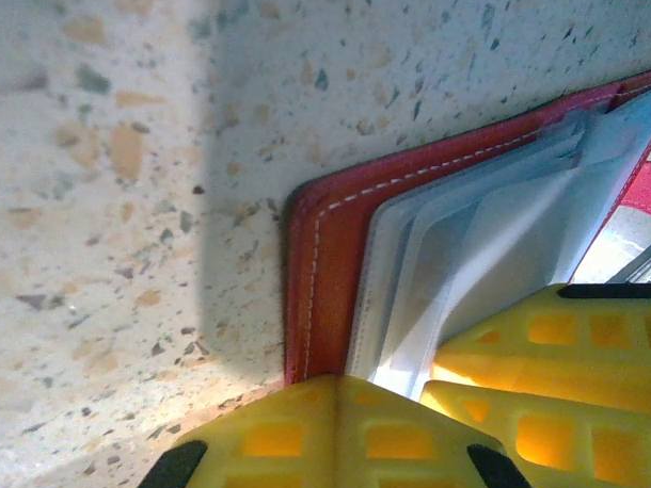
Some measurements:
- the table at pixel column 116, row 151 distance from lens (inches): 1.6
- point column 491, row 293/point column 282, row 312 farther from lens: point column 491, row 293
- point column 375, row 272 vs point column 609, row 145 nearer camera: point column 375, row 272
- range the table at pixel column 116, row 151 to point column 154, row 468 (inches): 1.7
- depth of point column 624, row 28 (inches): 3.9
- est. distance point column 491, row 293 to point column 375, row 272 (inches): 1.9
